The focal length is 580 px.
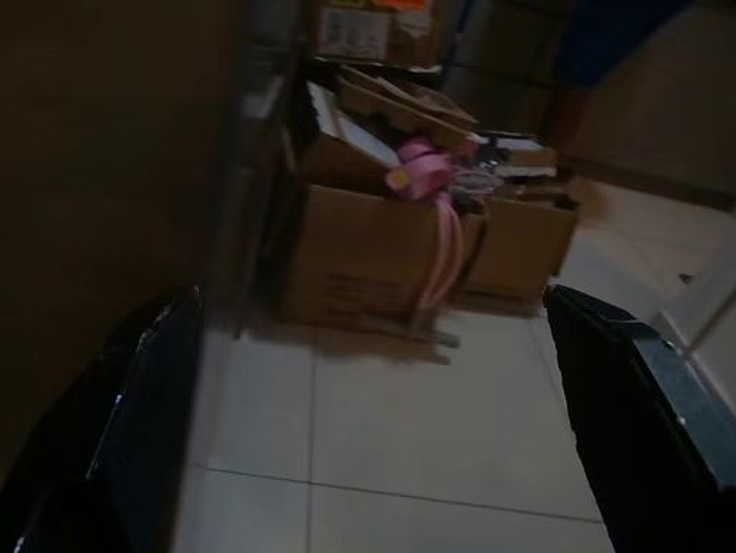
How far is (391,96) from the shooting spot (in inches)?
46.28

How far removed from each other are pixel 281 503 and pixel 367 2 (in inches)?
38.42

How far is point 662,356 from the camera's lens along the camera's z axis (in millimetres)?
82

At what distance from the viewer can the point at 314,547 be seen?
0.88 meters

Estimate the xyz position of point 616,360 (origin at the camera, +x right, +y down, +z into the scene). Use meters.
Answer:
(0.036, 0.012, 0.085)

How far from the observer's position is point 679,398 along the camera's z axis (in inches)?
2.97

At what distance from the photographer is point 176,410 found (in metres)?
0.09

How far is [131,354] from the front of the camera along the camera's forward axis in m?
0.08

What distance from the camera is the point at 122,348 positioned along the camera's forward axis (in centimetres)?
8.1

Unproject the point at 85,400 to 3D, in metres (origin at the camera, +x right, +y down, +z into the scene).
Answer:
(-0.037, 0.016, 0.072)

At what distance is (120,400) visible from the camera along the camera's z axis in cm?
7.3

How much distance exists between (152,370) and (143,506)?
1.9cm

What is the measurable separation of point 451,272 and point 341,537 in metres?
0.54

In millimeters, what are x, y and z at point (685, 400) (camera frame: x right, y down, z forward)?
(40, 16, 75)

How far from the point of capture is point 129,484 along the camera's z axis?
7.4 centimetres
